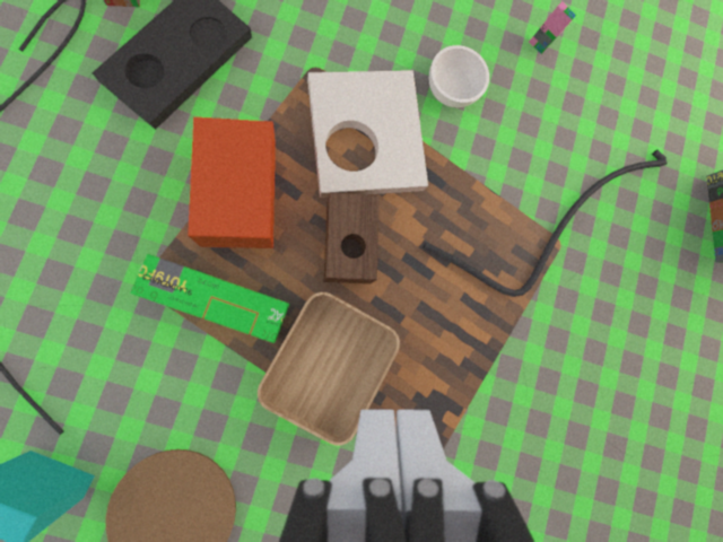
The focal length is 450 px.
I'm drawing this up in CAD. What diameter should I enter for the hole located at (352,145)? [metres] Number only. 0.047
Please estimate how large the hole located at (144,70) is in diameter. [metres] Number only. 0.031
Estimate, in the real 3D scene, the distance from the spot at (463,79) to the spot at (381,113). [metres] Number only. 0.096
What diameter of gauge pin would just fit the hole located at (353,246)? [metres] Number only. 0.020
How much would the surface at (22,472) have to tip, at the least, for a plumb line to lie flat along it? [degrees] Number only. 0
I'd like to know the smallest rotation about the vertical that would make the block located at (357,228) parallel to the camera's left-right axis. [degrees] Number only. 88
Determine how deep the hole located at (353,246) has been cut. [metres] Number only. 0.022
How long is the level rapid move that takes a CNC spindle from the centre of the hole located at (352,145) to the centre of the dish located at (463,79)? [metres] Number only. 0.120
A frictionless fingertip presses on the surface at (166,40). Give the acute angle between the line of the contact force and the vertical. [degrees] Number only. 0
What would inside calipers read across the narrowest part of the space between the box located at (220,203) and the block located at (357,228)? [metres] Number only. 0.044
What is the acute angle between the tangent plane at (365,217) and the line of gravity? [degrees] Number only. 90
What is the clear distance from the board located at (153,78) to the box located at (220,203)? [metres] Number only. 0.036
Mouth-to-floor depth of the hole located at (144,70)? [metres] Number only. 0.009
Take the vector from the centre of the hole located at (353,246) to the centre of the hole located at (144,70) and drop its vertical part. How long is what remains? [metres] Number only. 0.226
